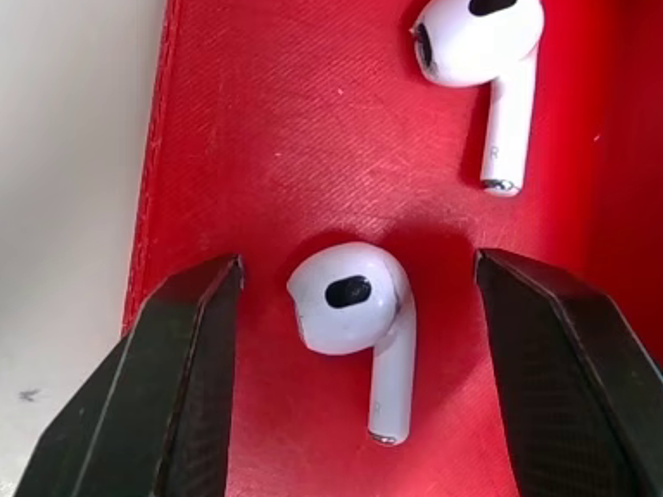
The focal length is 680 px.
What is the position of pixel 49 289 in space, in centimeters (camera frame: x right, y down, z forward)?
(-4.5, 0.6, 11.0)

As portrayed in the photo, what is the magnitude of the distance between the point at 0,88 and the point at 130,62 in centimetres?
2.0

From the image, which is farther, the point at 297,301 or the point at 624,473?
the point at 297,301

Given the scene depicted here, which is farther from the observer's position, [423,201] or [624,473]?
[423,201]

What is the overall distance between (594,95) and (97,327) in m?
0.091

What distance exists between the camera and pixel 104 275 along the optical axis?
0.110 meters

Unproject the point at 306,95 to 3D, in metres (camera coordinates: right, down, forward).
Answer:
(-0.004, -0.024, 0.108)

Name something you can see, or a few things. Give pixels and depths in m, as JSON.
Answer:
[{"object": "red plastic tray", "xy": [278, 123], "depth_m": 0.108}]

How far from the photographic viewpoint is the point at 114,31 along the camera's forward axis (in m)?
0.105

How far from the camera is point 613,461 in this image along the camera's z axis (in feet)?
0.210

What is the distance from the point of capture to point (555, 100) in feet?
0.374

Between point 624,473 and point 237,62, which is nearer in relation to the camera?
point 624,473

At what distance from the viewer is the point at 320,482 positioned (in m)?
0.118

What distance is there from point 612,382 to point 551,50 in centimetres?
6.5

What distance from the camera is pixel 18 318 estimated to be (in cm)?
11.0

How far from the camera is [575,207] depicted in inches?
4.63

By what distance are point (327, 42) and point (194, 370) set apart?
59 millimetres

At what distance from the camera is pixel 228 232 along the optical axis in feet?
0.360
